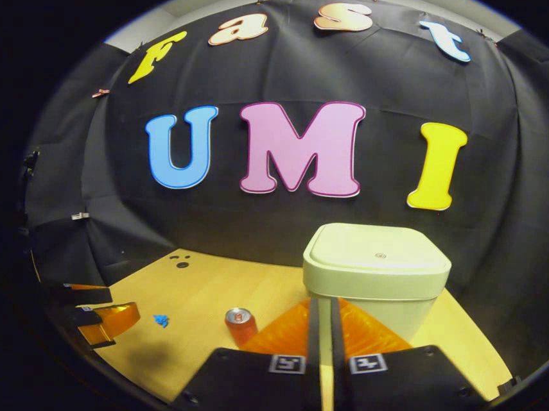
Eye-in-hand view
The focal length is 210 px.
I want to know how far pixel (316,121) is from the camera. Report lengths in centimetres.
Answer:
51.6cm
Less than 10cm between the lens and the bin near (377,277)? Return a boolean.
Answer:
False
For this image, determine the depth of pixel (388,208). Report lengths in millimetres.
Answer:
548mm
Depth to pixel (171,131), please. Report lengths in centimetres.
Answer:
57.8cm
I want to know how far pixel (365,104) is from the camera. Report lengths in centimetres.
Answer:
46.6cm
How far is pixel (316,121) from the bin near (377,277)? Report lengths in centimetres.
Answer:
47.6cm
